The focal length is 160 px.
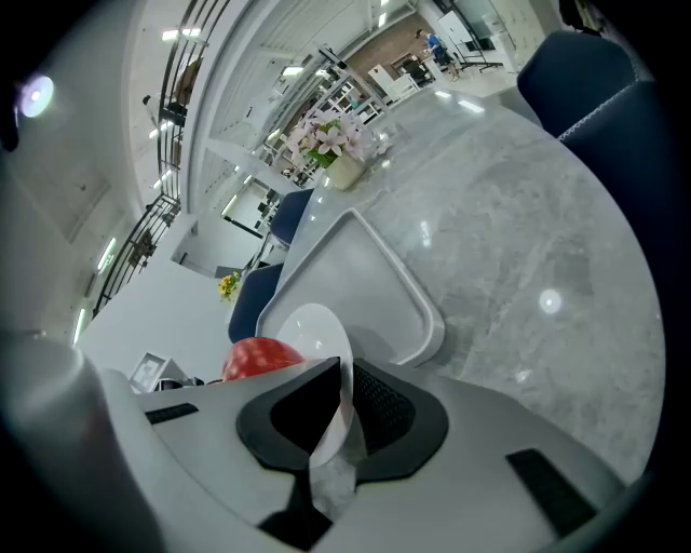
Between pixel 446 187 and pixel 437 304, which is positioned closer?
pixel 437 304

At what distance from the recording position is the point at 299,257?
452 millimetres

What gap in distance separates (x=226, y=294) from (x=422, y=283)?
1.263 metres

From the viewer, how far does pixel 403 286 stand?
0.531ft

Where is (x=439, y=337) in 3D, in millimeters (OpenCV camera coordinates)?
(73, 45, 114)

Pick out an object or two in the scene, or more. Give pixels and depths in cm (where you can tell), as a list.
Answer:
- apple [257, 358]
- plate [305, 327]: 15.3 cm

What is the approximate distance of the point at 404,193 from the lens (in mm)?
237

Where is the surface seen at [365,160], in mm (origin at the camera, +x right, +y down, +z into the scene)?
(47, -304, 358)

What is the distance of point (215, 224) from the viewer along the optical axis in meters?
4.235

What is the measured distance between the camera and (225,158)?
199.4 cm

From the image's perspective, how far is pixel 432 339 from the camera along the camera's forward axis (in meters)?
0.109

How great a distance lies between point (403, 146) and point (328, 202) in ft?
0.847

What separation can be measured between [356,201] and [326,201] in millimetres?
187

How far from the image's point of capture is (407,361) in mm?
113

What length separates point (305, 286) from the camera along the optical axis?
32.2cm

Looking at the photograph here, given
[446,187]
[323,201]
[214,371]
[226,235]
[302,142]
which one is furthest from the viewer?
[226,235]

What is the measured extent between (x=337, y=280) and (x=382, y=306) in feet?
0.325

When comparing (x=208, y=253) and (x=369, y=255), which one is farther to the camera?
(x=208, y=253)
